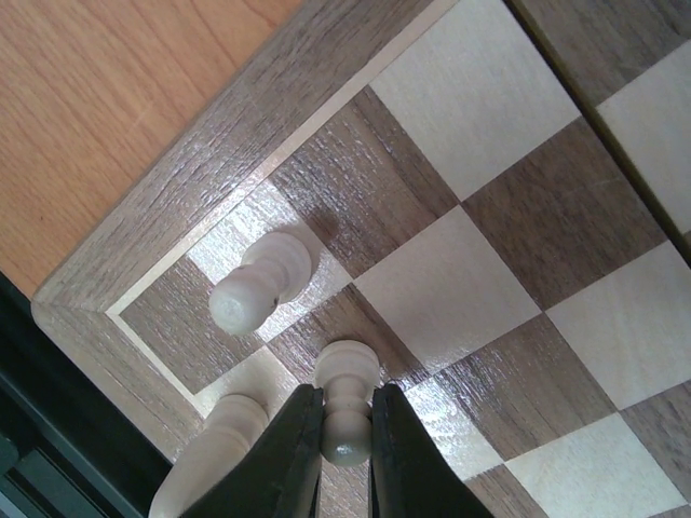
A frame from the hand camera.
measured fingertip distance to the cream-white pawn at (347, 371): 0.3 in.
